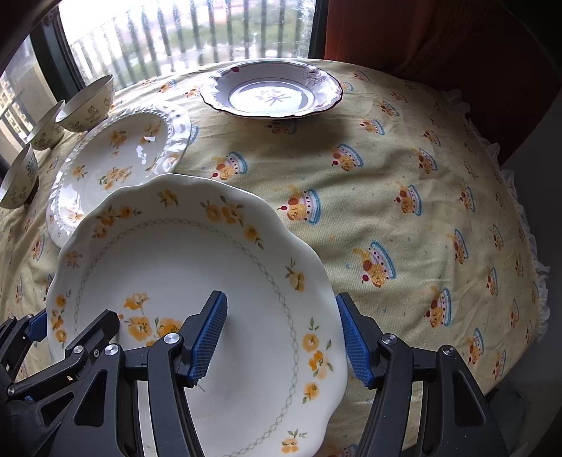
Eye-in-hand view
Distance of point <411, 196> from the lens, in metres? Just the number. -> 0.195
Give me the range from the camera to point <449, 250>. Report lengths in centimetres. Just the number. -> 17.5
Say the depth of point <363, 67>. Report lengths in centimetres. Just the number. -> 30.7
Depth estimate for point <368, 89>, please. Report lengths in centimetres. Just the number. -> 28.1
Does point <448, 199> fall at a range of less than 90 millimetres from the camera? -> Nope
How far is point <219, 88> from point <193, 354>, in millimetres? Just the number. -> 294
